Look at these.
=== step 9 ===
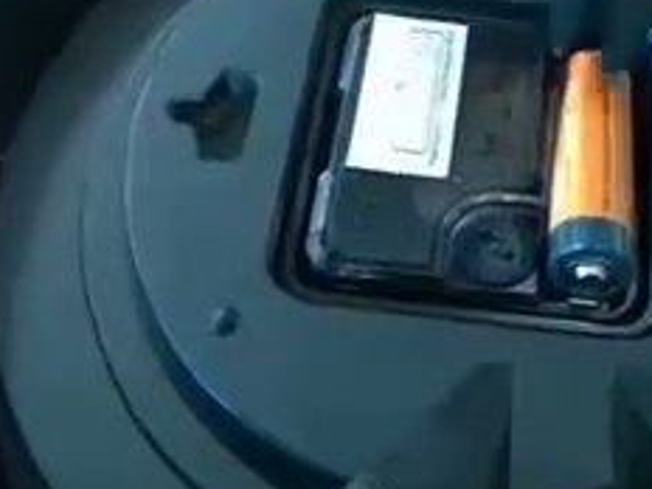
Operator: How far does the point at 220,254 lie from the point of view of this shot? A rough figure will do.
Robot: 16 cm, roughly.
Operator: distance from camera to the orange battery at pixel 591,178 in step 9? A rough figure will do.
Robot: Close to 15 cm.
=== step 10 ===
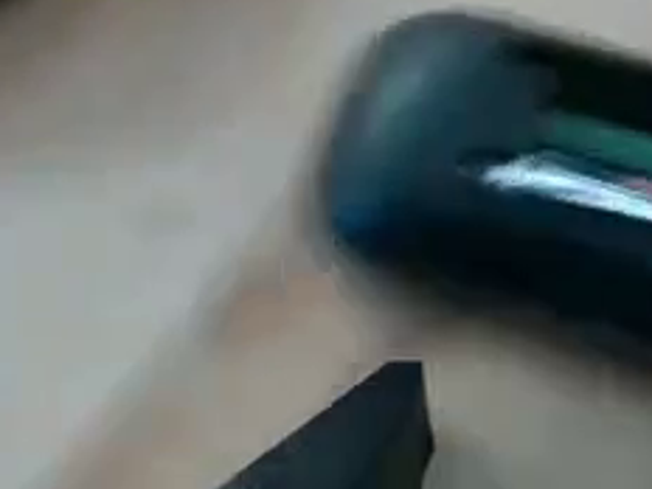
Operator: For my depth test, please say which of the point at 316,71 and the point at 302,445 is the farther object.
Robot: The point at 316,71.
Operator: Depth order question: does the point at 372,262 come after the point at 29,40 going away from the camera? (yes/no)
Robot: No.
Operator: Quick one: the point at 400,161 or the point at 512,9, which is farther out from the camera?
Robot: The point at 512,9 is further.
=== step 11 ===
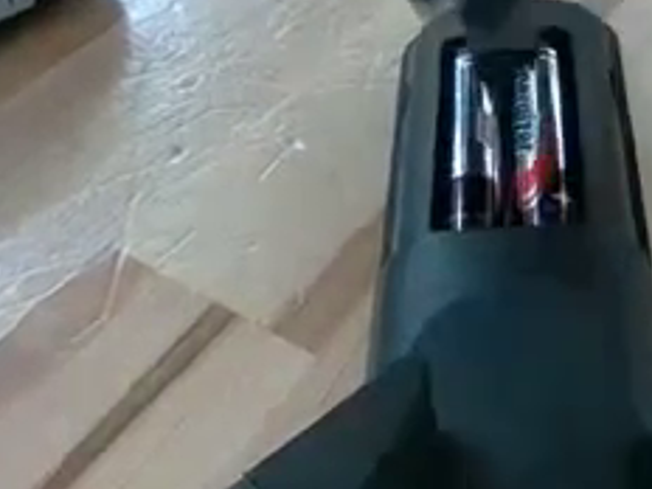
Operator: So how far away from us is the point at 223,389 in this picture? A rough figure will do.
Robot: Looks like 14 cm.
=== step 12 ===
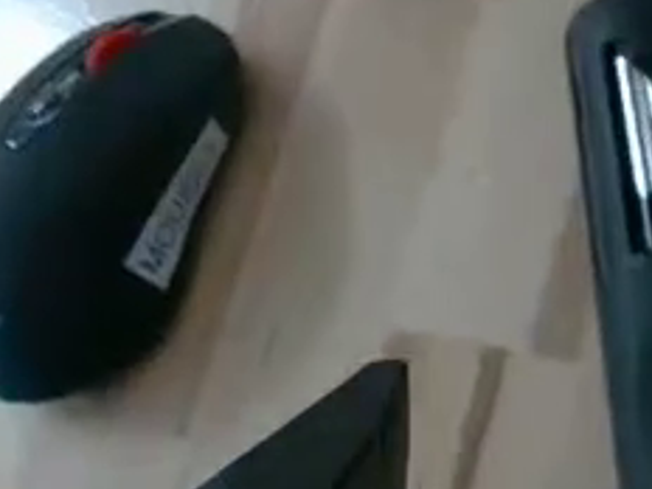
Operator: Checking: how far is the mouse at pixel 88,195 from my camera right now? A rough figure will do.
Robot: About 21 cm.
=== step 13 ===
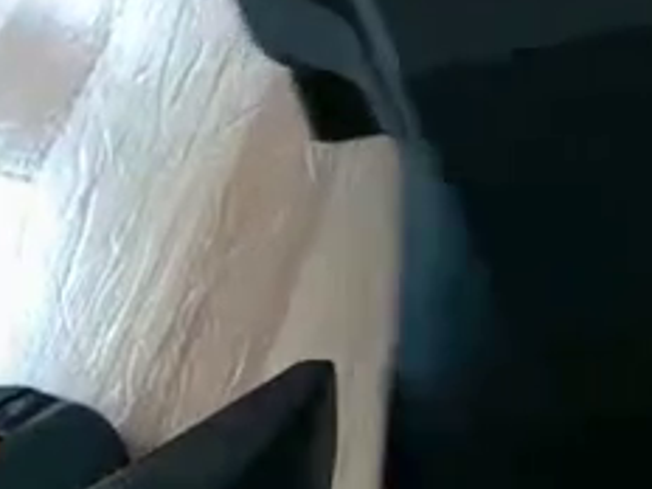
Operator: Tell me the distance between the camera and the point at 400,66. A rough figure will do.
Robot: About 9 cm.
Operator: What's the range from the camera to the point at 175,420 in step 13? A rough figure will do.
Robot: 19 cm from the camera.
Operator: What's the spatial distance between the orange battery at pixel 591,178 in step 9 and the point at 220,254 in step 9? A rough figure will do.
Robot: It's about 6 cm.
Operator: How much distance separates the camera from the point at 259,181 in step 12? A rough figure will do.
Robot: It's 23 cm away.
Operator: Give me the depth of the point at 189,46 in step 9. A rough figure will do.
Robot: Approximately 18 cm.
